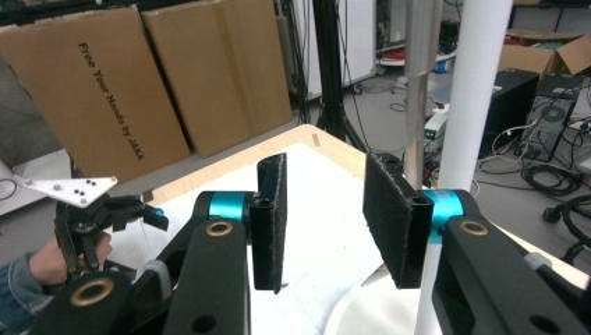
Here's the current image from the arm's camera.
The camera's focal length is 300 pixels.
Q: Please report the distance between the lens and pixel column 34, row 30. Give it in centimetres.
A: 142.4 centimetres
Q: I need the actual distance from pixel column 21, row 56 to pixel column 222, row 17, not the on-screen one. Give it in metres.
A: 0.997 metres
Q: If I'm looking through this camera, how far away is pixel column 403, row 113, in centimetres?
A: 221.8 centimetres
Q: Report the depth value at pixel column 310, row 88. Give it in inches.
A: 89.8 inches
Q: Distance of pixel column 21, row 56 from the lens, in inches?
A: 56.5 inches
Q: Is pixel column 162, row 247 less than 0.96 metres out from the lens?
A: yes
